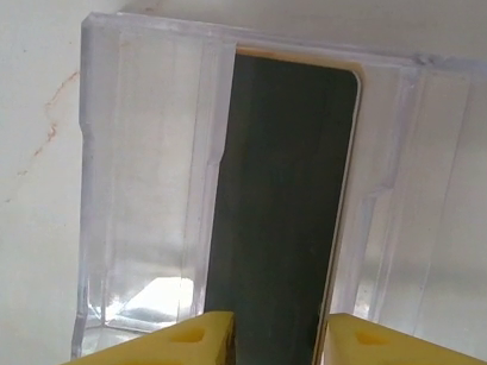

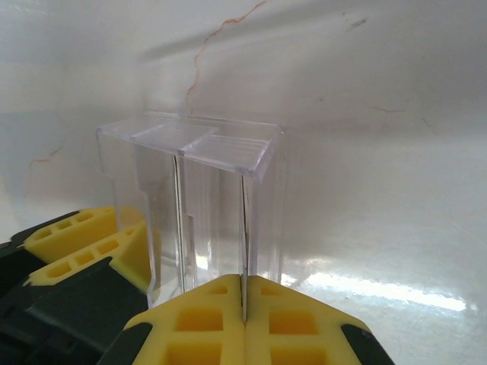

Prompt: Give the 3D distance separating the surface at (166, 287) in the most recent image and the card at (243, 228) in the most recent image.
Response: roughly 3.4 in

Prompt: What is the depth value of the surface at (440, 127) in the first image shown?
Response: roughly 5.2 in

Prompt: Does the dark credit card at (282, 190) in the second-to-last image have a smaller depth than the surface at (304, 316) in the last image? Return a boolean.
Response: false

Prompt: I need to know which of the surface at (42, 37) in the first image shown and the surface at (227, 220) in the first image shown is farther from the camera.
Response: the surface at (42, 37) in the first image shown

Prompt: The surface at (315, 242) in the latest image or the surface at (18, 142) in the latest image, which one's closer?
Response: the surface at (315, 242) in the latest image

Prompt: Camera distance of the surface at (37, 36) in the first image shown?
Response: roughly 5.9 in

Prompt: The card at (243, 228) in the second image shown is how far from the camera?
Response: roughly 6.6 in

